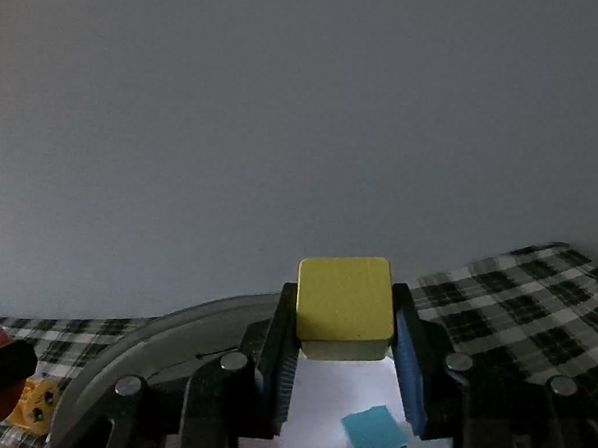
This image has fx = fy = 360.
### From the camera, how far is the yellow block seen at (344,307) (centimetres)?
10.6 centimetres

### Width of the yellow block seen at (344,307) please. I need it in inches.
1.2 inches

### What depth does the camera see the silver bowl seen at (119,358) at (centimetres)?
22.6 centimetres

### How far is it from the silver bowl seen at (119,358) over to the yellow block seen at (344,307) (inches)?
9.3 inches

